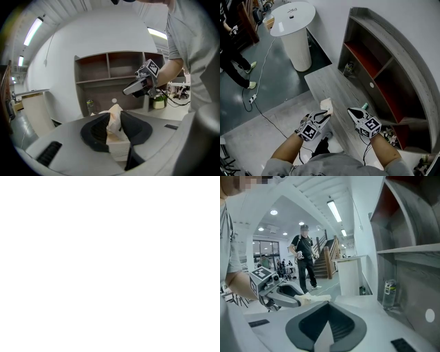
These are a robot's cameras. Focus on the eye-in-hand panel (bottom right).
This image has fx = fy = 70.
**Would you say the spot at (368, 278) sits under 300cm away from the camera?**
Yes.

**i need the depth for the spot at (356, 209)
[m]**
1.260m.

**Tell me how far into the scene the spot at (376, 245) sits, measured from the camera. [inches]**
That's 14.0in.

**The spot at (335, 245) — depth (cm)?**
Roughly 415.7cm.

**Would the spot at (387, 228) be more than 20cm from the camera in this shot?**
Yes.

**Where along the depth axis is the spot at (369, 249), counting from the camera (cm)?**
99.6cm.

